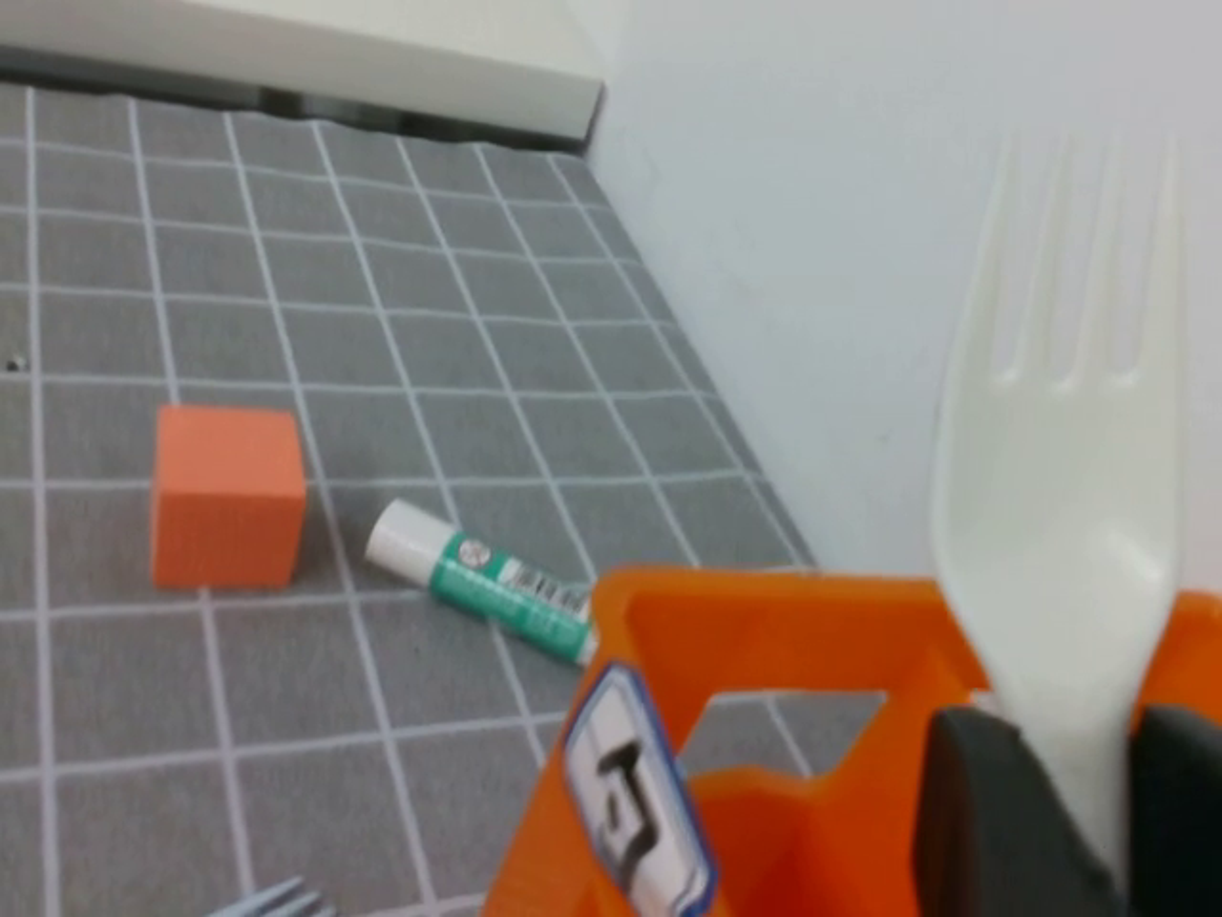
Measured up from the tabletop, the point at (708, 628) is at 12.7 cm.
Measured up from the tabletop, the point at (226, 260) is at 0.0 cm.
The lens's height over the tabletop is 25.7 cm.
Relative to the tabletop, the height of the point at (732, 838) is 4.4 cm.
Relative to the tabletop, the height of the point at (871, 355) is 6.9 cm.
